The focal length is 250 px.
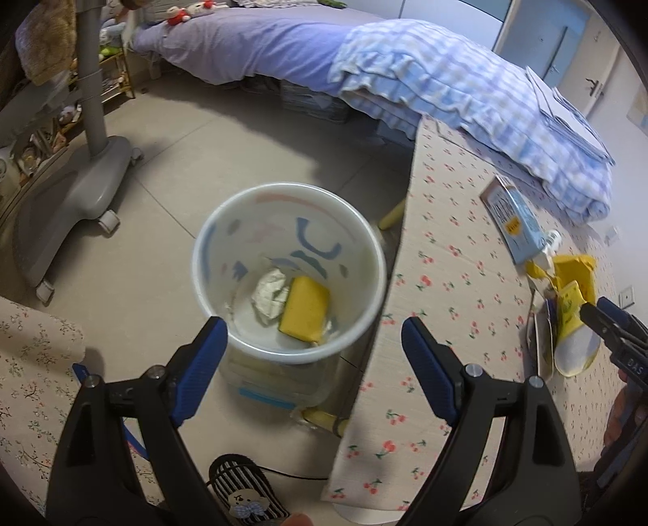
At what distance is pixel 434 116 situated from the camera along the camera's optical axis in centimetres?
39.3

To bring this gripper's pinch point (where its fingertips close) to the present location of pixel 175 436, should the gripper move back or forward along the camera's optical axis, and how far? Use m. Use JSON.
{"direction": "back", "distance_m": 0.087}

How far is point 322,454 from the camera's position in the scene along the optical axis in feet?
1.234

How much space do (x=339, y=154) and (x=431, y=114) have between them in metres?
0.413

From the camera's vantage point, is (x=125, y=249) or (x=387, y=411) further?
(x=125, y=249)

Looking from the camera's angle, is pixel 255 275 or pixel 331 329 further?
pixel 255 275

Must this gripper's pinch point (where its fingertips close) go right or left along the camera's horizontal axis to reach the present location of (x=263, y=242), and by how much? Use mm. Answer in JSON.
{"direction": "left", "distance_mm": 71}

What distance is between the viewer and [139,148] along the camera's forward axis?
64.8 cm

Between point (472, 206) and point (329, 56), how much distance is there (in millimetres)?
508

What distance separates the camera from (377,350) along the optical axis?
0.627 feet

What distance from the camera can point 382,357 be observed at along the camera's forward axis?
0.618 feet

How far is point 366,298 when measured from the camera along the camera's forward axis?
0.240 m

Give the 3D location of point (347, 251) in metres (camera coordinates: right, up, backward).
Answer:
(0.040, 0.004, -0.300)

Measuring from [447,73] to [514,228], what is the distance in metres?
0.327

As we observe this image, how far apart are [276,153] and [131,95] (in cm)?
115.3

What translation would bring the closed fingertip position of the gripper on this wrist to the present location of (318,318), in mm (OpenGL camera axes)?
(6, -58, -222)

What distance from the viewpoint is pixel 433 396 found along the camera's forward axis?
2.78 inches

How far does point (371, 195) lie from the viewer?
706 mm

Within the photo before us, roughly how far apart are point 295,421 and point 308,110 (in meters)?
0.981

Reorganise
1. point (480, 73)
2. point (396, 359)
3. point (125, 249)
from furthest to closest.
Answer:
point (125, 249) → point (480, 73) → point (396, 359)

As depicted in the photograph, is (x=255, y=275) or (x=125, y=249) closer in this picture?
(x=255, y=275)

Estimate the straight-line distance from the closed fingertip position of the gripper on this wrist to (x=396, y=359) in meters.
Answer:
0.105

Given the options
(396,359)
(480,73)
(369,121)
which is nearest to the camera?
(396,359)

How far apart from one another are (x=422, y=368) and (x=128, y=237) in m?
0.716

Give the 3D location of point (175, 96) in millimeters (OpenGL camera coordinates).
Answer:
(-692, 786, -912)

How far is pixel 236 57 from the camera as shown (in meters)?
0.616

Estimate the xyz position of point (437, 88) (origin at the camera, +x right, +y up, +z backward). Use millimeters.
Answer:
(237, 321, -357)
